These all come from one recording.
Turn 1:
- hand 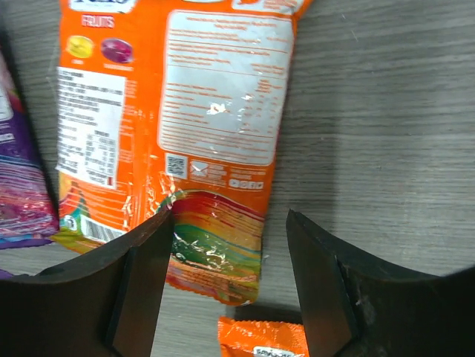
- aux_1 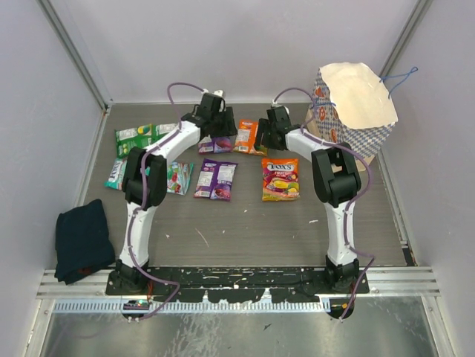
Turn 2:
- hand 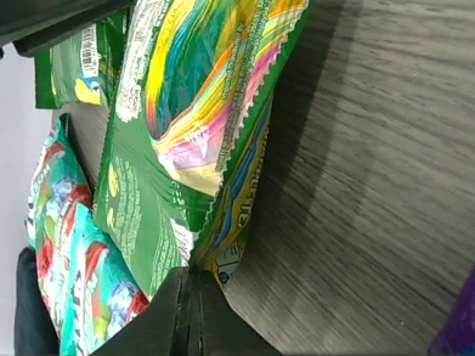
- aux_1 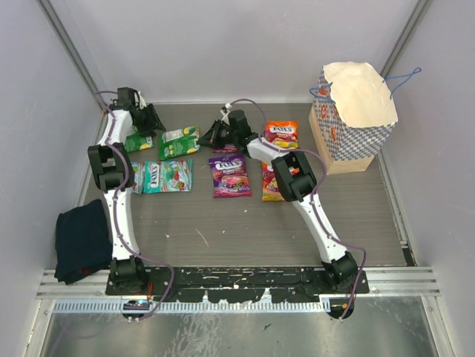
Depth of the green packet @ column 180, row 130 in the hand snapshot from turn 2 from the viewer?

It's 147 millimeters away.

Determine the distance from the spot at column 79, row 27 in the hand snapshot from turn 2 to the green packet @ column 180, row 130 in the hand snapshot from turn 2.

roughly 160 millimeters

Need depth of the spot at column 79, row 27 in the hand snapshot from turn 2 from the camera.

Roughly 272 millimeters.

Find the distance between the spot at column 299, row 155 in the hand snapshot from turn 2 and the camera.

It's 156 millimeters away.

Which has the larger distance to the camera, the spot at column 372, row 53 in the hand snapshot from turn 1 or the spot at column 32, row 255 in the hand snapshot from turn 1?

Probably the spot at column 32, row 255 in the hand snapshot from turn 1.

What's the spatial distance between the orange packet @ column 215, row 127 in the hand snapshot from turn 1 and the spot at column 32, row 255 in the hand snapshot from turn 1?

Somewhere around 180 millimeters.

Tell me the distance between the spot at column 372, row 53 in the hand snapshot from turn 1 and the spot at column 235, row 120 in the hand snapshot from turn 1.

Around 69 millimeters.

